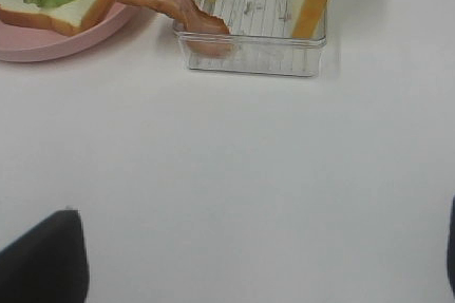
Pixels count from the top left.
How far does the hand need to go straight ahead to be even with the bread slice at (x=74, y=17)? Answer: Approximately 15 inches.
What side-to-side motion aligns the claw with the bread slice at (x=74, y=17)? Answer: Left: 6 inches.
